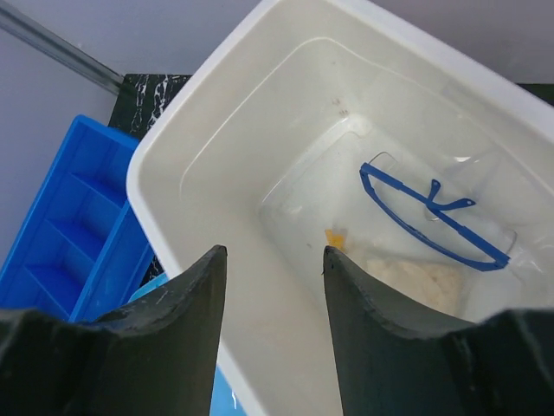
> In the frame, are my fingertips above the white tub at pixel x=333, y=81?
no
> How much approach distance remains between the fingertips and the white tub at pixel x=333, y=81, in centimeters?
24.1 cm
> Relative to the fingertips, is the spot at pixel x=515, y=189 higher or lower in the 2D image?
higher
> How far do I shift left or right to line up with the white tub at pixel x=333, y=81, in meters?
0.057 m right
